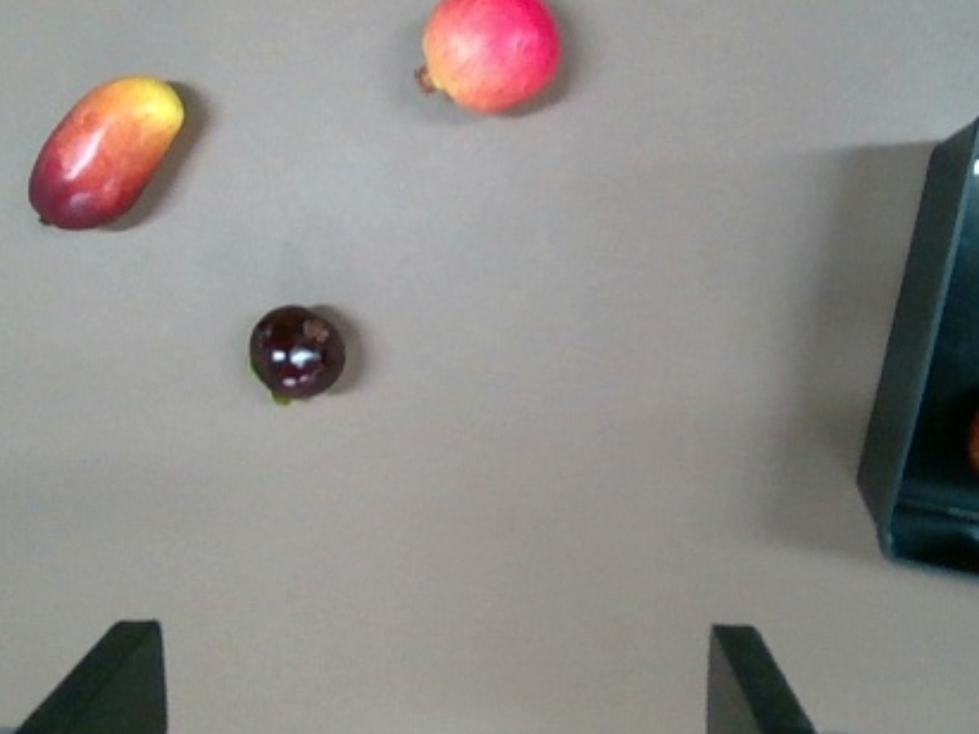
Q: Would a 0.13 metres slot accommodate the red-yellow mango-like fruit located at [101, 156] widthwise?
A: yes
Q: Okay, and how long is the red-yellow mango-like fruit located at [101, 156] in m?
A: 0.114 metres
